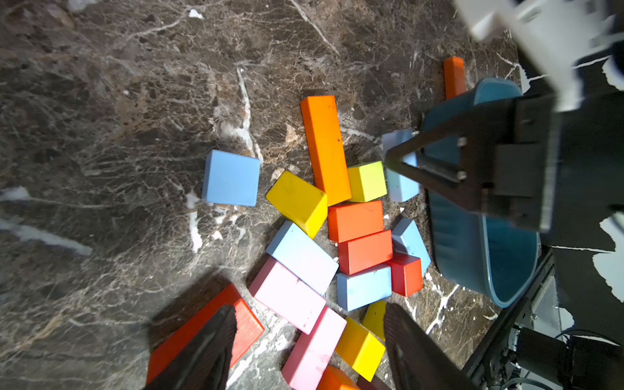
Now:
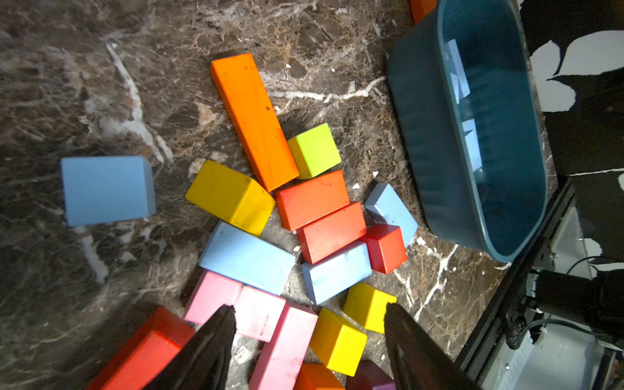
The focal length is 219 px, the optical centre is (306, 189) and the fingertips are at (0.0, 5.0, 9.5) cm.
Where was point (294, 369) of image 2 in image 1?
[323, 364]
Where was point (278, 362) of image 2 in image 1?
[311, 355]
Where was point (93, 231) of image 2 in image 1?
[198, 208]
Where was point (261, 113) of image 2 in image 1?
[333, 143]
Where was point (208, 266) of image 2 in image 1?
[277, 257]
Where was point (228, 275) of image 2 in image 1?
[289, 268]
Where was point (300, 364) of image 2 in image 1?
[327, 361]
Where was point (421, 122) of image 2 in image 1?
[446, 175]
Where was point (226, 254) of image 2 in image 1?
[291, 251]
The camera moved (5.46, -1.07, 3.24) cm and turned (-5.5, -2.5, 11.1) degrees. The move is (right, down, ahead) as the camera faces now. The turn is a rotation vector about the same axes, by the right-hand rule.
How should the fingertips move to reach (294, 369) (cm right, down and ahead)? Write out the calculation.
Same point in image 1: (323, 364)
Lens distortion: small
With the camera's turn undone = (323, 364) rotated by (5.5, 2.5, -11.1) degrees = (361, 326)
Disparity in x = 361 − 294 = 67 px
Pixels from centre = 361 − 306 = 55 px
Depth = (focal length × move right − pixels from centre × move ahead) / disparity = (219 × 5.46 − 55 × 3.24) / 67 = (1195.74 − 178.2) / 67 = 1017.54 / 67 = 15.2 cm
Right of the camera ≈ -0.8 cm
Down from the camera ≈ 11.7 cm
Offset = (right, down, depth) − fingertips = (-0.8, 11.7, 15.2) − (0.0, 5.0, 9.5) = (-0.8, 6.7, 5.7) cm
Between the fingers? no
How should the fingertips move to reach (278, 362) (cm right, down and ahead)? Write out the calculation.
Same point in image 1: (311, 355)
Lens distortion: small
With the camera's turn undone = (311, 355) rotated by (5.5, 2.5, -11.1) degrees = (348, 320)
Disparity in x = 348 − 278 = 70 px
Pixels from centre = 348 − 306 = 42 px
Depth = (focal length × move right − pixels from centre × move ahead) / disparity = (219 × 5.46 − 42 × 3.24) / 70 = (1195.74 − 136.08) / 70 = 1059.66 / 70 = 15.1 cm
Right of the camera ≈ -1.9 cm
Down from the camera ≈ 11.2 cm
Offset = (right, down, depth) − fingertips = (-1.9, 11.2, 15.1) − (0.0, 5.0, 9.5) = (-1.9, 6.2, 5.6) cm
Between the fingers? no
